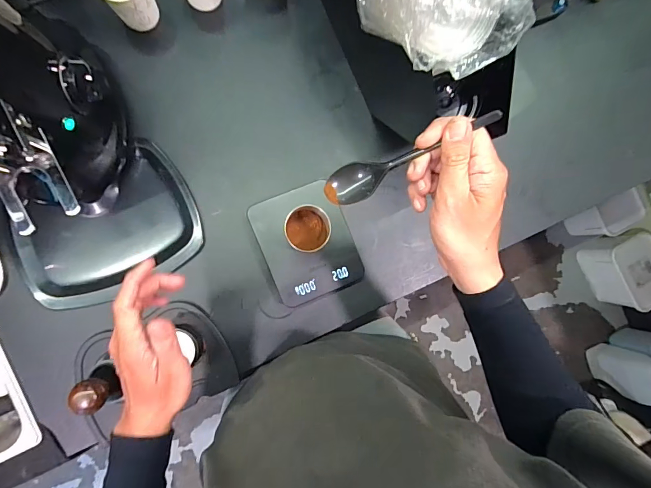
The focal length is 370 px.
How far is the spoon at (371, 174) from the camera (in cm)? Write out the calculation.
Edge pixels: (325, 183), (499, 119)
Actual span across the view ≈ 15.3 cm
Span in the image = √((499 - 325)² + (183 - 119)²) = 185 px
Distance = focal length · actual span / span in the image = 370 · 15.3 / 185 = 30.6 cm
